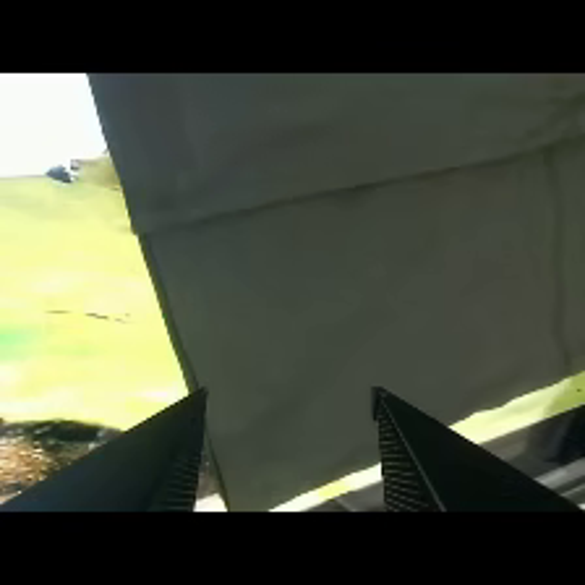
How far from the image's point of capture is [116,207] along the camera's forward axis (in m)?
0.333

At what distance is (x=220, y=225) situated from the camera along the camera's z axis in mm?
349

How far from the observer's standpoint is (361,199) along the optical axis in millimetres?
374

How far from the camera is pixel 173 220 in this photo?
1.119ft

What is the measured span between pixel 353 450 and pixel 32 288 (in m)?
0.201

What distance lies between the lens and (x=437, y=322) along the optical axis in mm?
387

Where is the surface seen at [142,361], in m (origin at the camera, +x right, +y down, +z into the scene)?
(-0.070, 0.032, 0.336)

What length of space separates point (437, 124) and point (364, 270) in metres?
0.105

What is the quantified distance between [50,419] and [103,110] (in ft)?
0.535

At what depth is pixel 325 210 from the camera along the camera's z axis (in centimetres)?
36.7

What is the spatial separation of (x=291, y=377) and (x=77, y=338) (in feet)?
0.393

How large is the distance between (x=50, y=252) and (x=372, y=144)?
194mm

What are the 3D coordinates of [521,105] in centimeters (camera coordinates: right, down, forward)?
(16.1, -12.8, 40.8)

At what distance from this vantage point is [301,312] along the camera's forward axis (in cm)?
36.3

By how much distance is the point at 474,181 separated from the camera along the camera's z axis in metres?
0.396

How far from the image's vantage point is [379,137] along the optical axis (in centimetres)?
37.8

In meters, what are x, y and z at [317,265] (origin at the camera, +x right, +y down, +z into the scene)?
(0.026, -0.022, 0.366)

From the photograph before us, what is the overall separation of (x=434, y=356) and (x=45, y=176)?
0.246m
